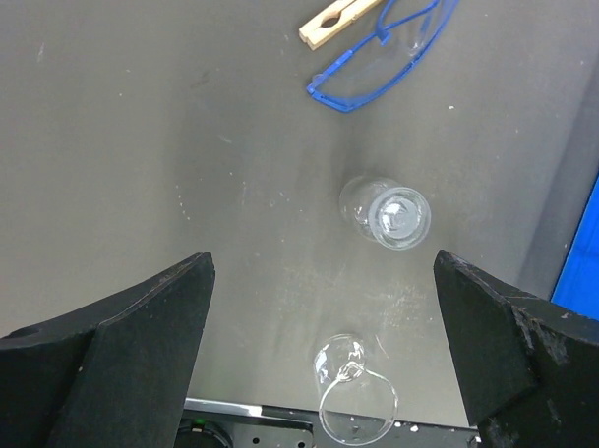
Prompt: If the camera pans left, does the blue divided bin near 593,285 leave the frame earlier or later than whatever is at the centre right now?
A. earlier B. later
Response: A.

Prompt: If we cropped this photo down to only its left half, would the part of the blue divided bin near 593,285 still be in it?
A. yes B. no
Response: B.

